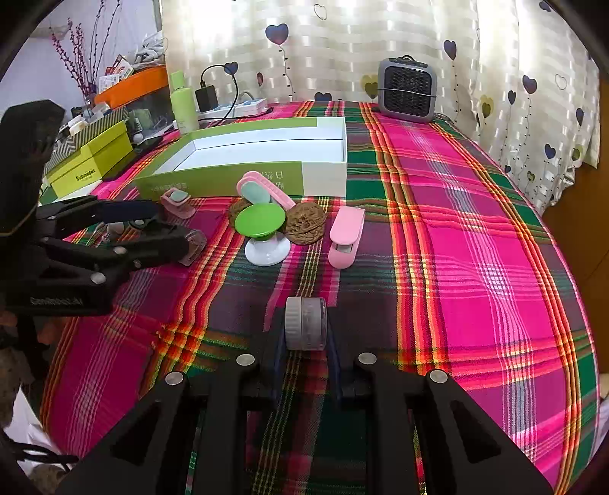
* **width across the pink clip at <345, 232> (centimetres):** 1.8
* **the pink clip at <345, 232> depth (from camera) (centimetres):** 14.2
